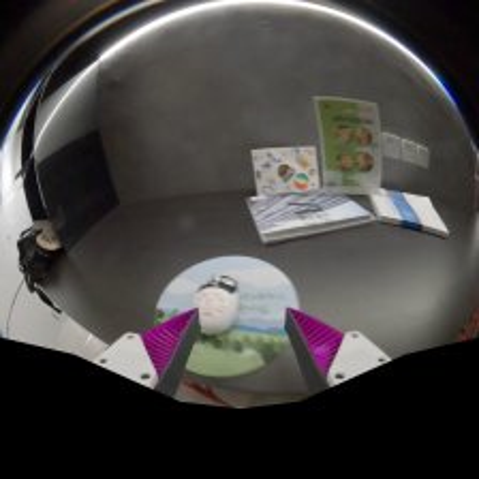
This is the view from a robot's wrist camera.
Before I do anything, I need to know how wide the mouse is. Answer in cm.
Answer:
5.6
